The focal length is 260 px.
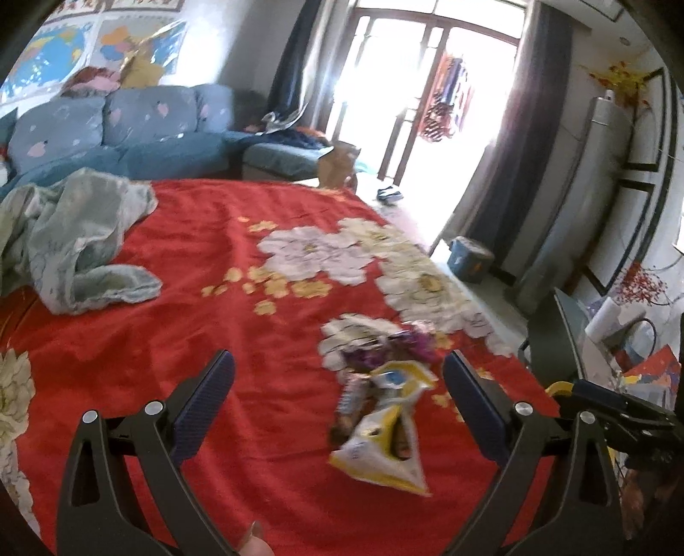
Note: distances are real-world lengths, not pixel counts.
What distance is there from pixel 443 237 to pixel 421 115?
3.977 ft

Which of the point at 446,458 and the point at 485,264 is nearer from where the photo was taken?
the point at 446,458

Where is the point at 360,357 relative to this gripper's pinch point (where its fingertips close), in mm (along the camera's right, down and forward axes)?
(18, 34, 100)

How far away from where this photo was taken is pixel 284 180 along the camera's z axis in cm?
166.4

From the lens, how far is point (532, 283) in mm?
1539

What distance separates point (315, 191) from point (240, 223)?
27.0cm

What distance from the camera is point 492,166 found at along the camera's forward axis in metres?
1.596

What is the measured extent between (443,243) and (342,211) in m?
1.739

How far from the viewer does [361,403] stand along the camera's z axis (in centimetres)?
18.6

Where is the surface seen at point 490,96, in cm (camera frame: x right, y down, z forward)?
(153.6, -187.8, 185.5)

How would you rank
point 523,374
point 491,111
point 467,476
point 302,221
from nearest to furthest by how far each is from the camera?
1. point 467,476
2. point 523,374
3. point 302,221
4. point 491,111

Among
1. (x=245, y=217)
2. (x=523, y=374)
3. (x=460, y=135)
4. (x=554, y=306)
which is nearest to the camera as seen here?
(x=523, y=374)

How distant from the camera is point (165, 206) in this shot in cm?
38.0

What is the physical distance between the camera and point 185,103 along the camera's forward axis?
1722mm

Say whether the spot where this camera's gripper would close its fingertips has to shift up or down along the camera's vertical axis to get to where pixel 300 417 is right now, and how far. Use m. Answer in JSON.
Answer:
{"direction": "down", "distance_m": 0.068}

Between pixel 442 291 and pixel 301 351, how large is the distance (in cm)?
23.7

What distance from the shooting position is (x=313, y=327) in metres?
0.259

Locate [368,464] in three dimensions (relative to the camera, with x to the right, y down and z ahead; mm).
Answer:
(18, 120, 141)

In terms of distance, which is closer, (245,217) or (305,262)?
(305,262)

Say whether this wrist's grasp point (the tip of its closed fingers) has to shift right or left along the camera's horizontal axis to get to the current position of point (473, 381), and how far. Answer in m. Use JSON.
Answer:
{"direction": "right", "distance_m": 0.049}

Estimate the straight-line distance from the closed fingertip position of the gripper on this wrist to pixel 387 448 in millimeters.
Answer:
91

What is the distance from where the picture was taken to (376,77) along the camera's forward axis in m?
2.025

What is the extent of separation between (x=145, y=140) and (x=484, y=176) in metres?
2.719

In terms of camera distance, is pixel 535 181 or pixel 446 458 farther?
pixel 535 181

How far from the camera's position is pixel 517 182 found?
5.020 feet

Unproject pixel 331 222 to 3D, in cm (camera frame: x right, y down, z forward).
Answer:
(-1.7, -10.9, 48.1)

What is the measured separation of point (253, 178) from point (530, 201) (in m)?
2.131
